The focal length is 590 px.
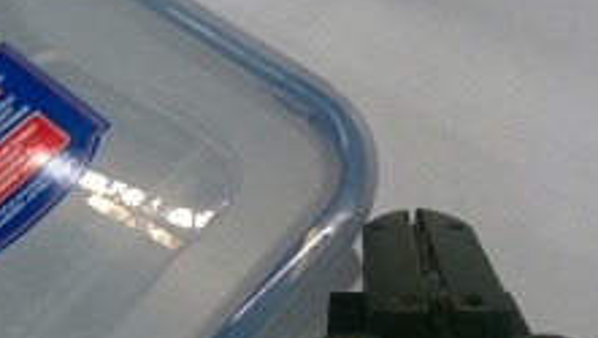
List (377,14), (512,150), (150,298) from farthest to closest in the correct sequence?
(377,14), (512,150), (150,298)

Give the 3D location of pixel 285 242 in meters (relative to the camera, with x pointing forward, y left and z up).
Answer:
(0.137, 0.003, -0.017)

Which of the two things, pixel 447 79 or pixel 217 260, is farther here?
pixel 447 79

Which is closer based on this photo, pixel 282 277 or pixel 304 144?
pixel 282 277

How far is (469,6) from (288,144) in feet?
0.235

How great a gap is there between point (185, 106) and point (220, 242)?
4.7 centimetres

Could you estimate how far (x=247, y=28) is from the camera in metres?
0.183

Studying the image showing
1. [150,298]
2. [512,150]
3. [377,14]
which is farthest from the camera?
[377,14]

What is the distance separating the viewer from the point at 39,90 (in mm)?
175

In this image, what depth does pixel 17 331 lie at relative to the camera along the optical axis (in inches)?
5.08

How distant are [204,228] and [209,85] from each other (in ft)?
0.155

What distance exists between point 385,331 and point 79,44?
0.463 ft

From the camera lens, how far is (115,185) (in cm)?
15.4

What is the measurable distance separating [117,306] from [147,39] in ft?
0.277

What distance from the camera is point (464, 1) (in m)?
0.179

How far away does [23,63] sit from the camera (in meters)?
0.180

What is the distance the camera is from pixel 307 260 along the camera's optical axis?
133mm

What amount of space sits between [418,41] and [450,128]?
3.1 cm

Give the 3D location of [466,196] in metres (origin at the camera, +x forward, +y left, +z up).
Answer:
(0.148, -0.043, -0.007)

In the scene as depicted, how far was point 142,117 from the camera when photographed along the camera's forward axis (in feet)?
0.552

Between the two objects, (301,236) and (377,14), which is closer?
(301,236)

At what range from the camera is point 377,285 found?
8.3cm

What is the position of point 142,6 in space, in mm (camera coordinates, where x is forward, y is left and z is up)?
(187, 46, 48)
